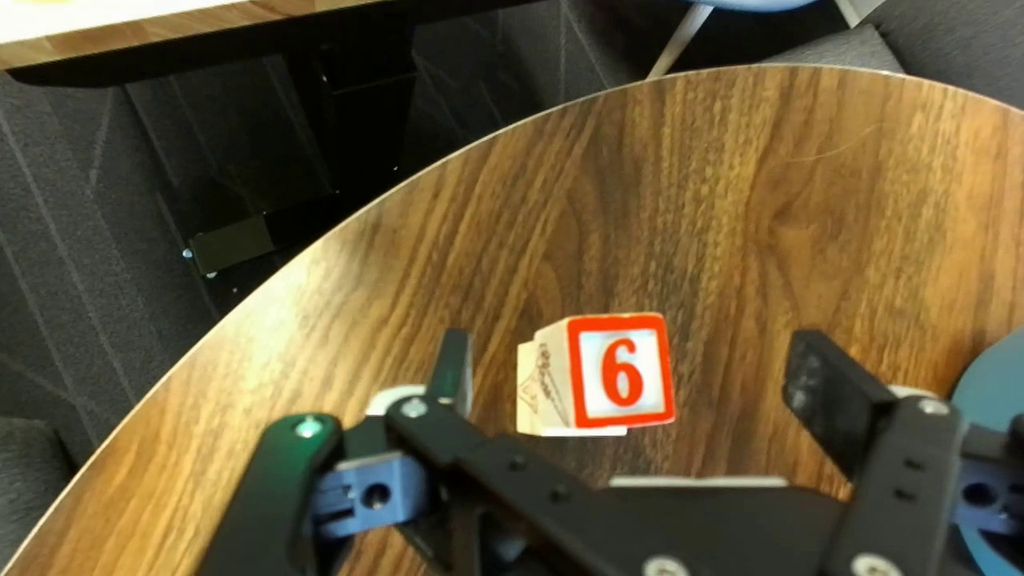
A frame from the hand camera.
**Question:** How wide does the hand have to open to take the numbered block near (595, 374)?
[A] 4.7 cm
[B] 3.1 cm
**Answer:** B

**Question:** How far back from the lens is the numbered block near (595, 374)?
[A] 15.6 cm
[B] 48.5 cm
[C] 33.2 cm
[D] 22.7 cm
**Answer:** A

